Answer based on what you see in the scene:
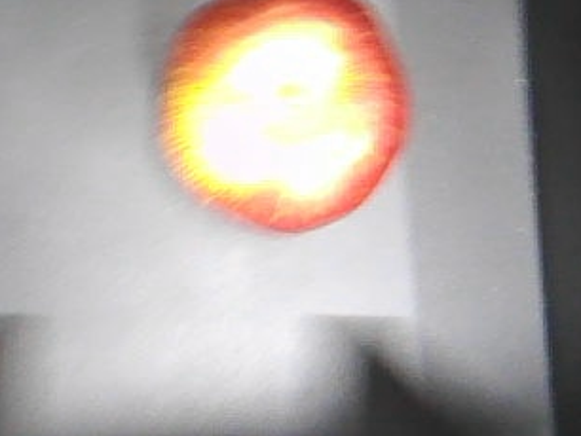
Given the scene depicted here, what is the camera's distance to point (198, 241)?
0.34 m

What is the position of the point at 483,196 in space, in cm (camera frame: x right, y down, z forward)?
(6.9, -0.8, 35.0)

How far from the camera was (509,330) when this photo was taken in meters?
0.36

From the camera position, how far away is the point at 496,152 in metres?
0.35

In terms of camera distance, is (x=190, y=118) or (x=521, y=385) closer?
(x=190, y=118)

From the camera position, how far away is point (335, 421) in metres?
0.33

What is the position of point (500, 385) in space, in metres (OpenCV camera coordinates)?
(0.075, 0.061, 0.359)

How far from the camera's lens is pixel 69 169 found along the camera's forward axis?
328 mm

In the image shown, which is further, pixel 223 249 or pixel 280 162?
pixel 223 249

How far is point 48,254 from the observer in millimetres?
331

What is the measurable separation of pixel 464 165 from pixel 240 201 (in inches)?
4.32

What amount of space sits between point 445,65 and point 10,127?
0.16 m

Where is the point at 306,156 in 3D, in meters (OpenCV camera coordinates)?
(0.005, -0.017, 0.264)

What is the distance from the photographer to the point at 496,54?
13.51 inches

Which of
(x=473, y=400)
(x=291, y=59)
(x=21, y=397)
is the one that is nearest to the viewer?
(x=291, y=59)

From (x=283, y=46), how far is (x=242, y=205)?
0.156ft

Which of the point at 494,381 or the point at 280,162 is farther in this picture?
the point at 494,381

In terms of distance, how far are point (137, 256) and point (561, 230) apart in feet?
0.48

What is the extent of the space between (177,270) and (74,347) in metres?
0.05

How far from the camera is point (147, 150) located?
330 millimetres

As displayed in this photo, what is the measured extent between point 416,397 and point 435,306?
24.6 cm

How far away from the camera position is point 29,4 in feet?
1.04

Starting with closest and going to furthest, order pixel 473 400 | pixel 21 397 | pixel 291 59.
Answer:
pixel 291 59
pixel 21 397
pixel 473 400
